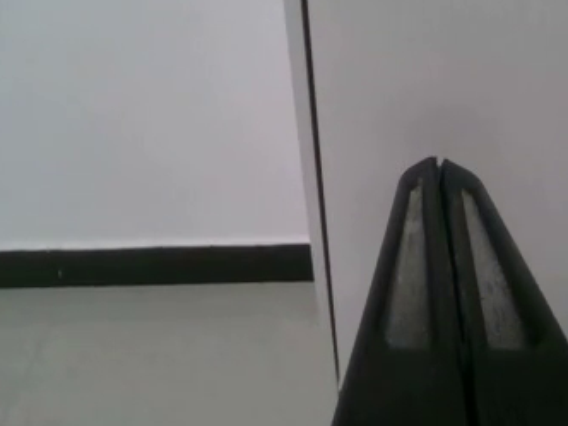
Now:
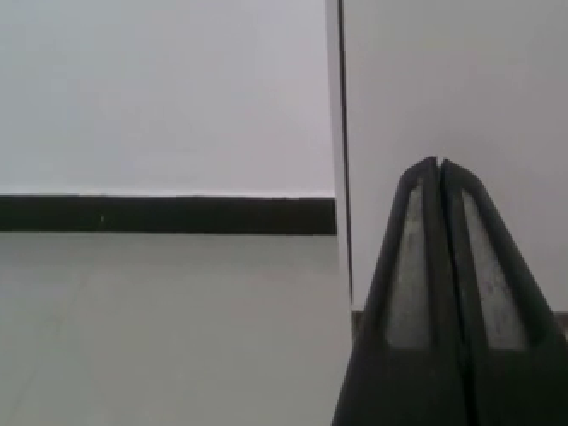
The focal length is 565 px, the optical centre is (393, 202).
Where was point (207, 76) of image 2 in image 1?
[166, 119]
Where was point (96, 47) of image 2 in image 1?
[37, 90]
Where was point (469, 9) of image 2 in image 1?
[464, 68]
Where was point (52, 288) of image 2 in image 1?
[2, 356]
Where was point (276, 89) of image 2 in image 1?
[245, 131]
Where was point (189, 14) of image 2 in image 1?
[140, 52]
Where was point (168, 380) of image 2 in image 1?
out of view
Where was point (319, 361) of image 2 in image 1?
out of view
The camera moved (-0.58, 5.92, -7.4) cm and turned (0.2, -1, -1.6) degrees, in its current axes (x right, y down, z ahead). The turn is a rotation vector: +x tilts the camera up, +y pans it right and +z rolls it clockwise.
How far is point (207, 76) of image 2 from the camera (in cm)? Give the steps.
In image 1: (166, 119)
Lens distortion: small
Corrected for the turn = (166, 119) rotated by (-0.2, 1, 1.6) degrees = (180, 115)
Disparity in y = 115 - 76 = 39 px
Pixels from centre = 115 - 202 = -87 px
Depth = (focal length × move down - pixels from centre × move ahead) / disparity = (565 × 5.92 - (-87) × (-7.4)) / 39 = (3344.8 - 643.8) / 39 = 2701 / 39 = 69.3 cm
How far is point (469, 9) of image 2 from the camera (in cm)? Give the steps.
In image 1: (464, 68)
Lens distortion: small
Corrected for the turn = (464, 68) rotated by (-0.2, 1, 1.6) degrees = (478, 72)
Disparity in y = 72 - 9 = 63 px
Pixels from centre = 72 - 202 = -130 px
Depth = (focal length × move down - pixels from centre × move ahead) / disparity = (565 × 5.92 - (-130) × (-7.4)) / 63 = (3344.8 - 962) / 63 = 2382.8 / 63 = 37.8 cm
